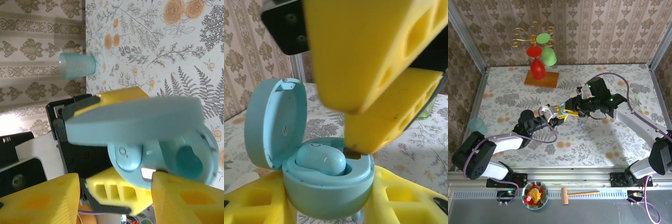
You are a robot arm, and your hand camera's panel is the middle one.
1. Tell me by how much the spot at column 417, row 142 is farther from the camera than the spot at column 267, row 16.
about 0.274 metres
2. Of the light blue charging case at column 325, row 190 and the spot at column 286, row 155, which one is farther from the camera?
the spot at column 286, row 155
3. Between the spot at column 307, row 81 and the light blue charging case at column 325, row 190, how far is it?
about 0.836 metres
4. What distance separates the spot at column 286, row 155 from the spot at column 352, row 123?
about 0.037 metres
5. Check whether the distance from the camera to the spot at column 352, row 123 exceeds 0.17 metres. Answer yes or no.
no
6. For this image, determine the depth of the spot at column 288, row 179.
about 0.066 metres
